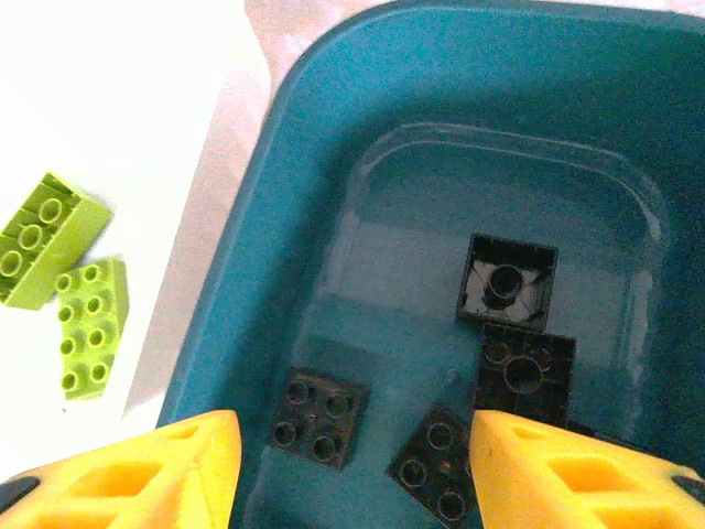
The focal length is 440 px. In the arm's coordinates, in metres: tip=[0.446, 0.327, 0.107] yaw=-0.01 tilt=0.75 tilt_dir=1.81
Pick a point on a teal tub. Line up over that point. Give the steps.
Teal tub: pixel (253, 285)
Where the gripper would land: (403, 413)
Error right in the picture ~ -0.047 m
Error up in the picture ~ 0.046 m
Picture right, in the arm's axes = (cos(yaw), sin(yaw)) = (cos(-0.01), sin(-0.01)) = (1.000, -0.010)
Picture up, in the arm's axes = (-sin(yaw), cos(yaw)) = (0.010, 1.000)
Move = error right * picture right + error up * picture up = -0.047 * (1.000, -0.010) + 0.046 * (0.010, 1.000) = (-0.047, 0.046) m
Target = tip + move = (0.446, 0.327) + (-0.047, 0.046) = (0.399, 0.373) m
Distance to move = sqrt((-0.047)**2 + 0.046**2) = 0.066 m
Lined up before the move (within 0.02 m)? 0.066 >= 0.02, so no
